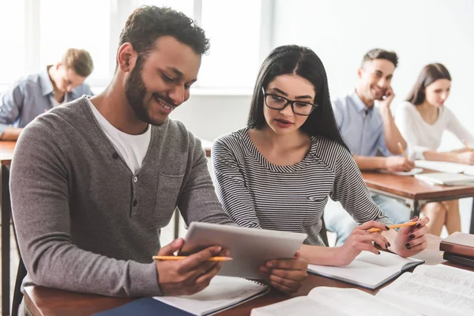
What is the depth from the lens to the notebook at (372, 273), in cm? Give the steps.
Opposite edges: (307, 265), (421, 264)
Real span across the view: about 28.4 cm
Apparent span = sqrt((421 - 307)^2 + (265 - 264)^2) = 114 px
Focal length: about 550 px
Depth = focal length * real span / apparent span = 550 * 28.4 / 114 = 137.0 cm
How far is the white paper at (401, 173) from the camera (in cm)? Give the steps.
Opposite edges: (379, 172), (423, 169)
Real span across the view: about 23.3 cm
Apparent span = sqrt((423 - 379)^2 + (172 - 169)^2) = 44 px
Depth = focal length * real span / apparent span = 550 * 23.3 / 44 = 291.2 cm
